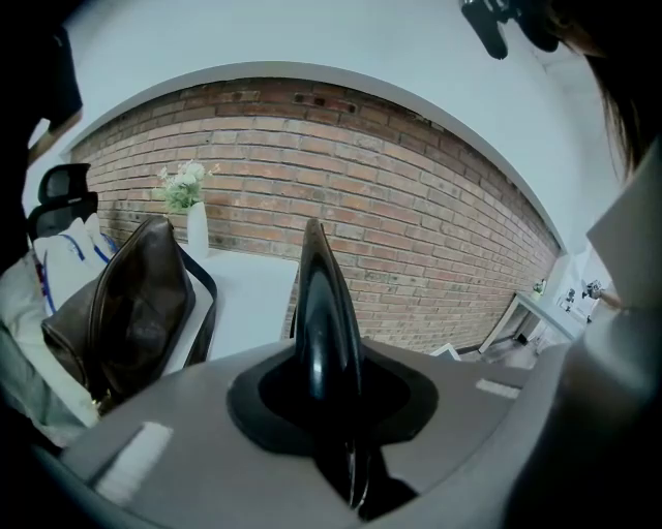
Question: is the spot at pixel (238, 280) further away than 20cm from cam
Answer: Yes.

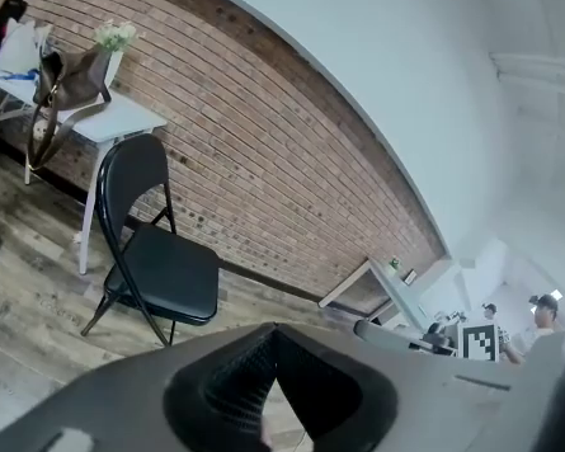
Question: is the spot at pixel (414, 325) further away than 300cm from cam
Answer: No.

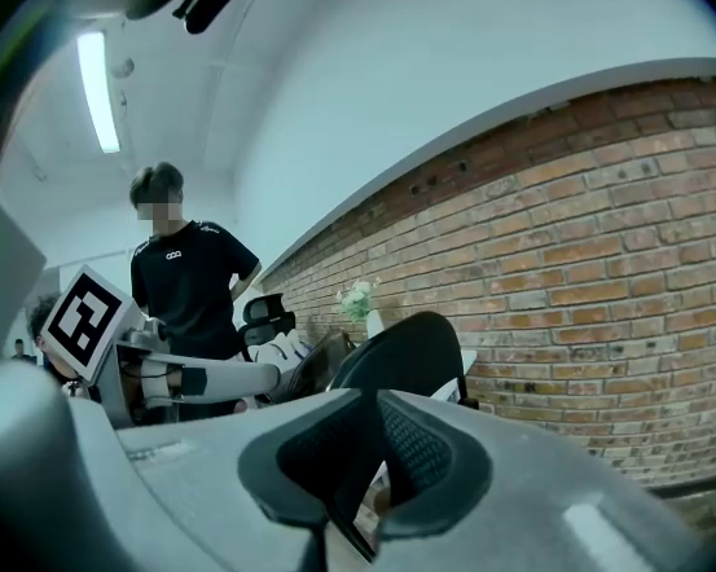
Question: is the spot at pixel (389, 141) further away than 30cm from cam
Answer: Yes.

